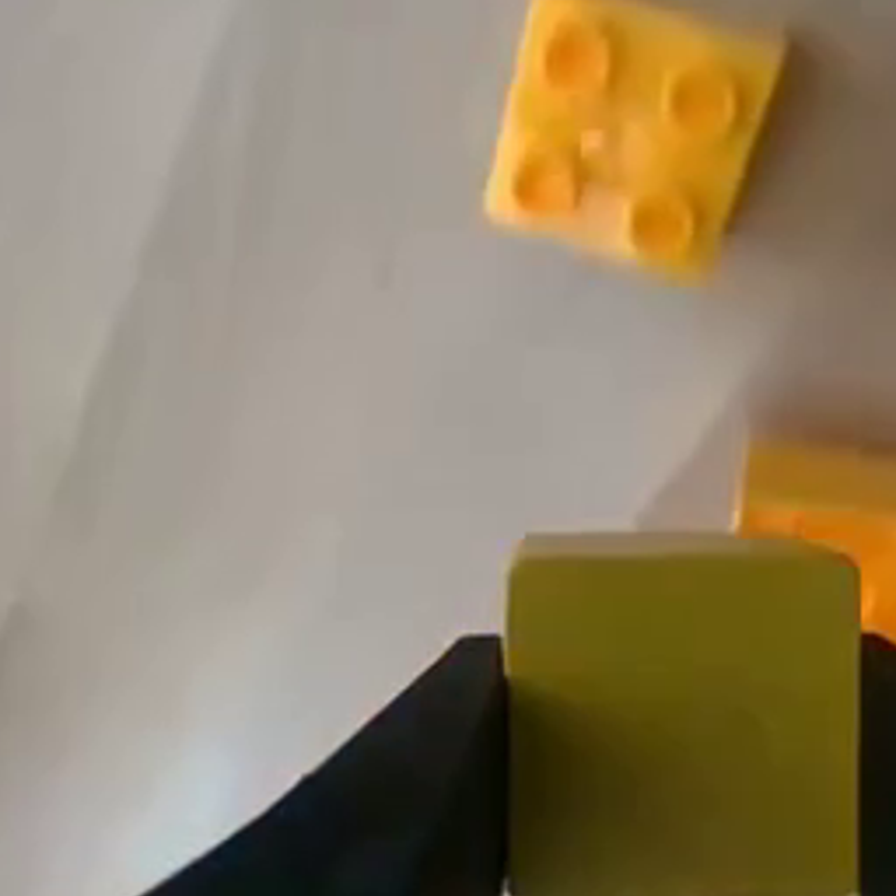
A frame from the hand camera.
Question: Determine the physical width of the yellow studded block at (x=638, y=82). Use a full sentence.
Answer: In reality, the yellow studded block at (x=638, y=82) is 32 mm wide.

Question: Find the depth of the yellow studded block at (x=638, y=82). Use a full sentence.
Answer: The distance between the lens and the yellow studded block at (x=638, y=82) is 144 mm.

